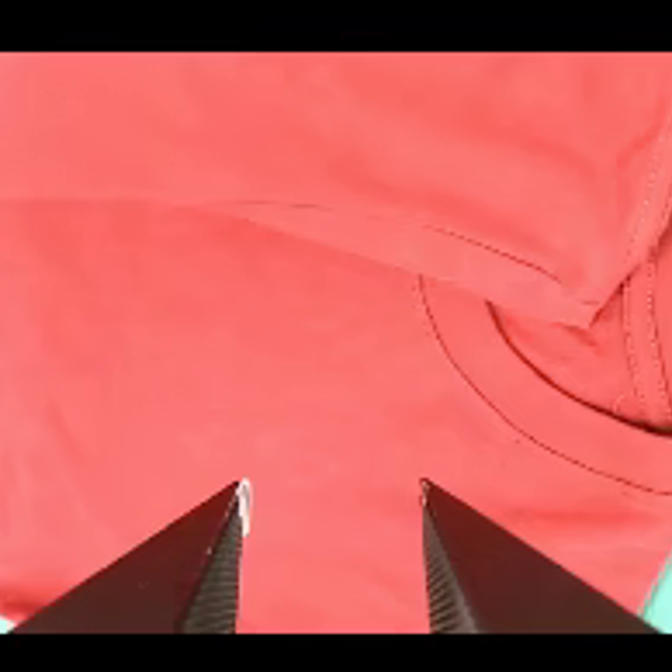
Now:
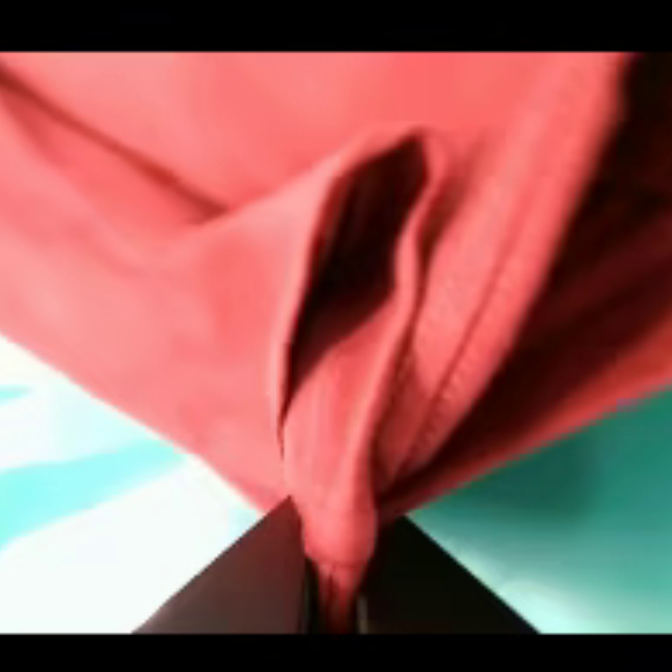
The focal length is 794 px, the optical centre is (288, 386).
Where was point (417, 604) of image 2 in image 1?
on the gripper
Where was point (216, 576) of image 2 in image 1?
on the gripper
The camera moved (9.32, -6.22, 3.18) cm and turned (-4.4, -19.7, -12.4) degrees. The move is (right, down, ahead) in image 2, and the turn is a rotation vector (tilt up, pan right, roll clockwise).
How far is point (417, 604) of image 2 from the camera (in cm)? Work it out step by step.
In image 1: it moves with the camera, so can't triangulate
Estimated depth ≈ 11.0 cm
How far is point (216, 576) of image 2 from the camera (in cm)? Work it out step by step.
In image 1: it moves with the camera, so can't triangulate
Estimated depth ≈ 11.9 cm
